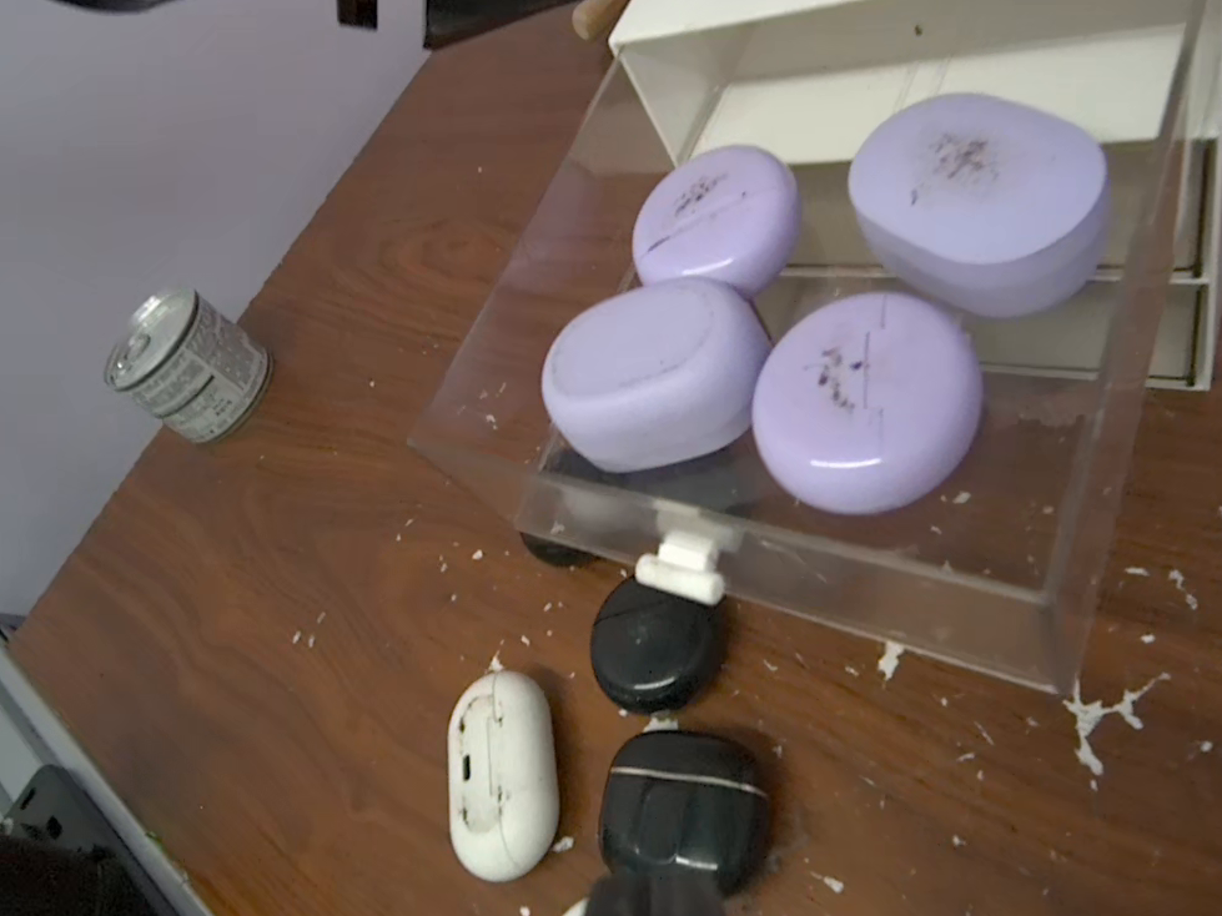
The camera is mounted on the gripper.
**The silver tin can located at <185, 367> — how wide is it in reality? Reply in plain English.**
Somewhere near 10 cm.

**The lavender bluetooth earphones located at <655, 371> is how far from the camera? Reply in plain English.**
Around 21 cm.

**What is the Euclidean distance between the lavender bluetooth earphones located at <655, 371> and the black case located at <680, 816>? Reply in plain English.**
Around 13 cm.

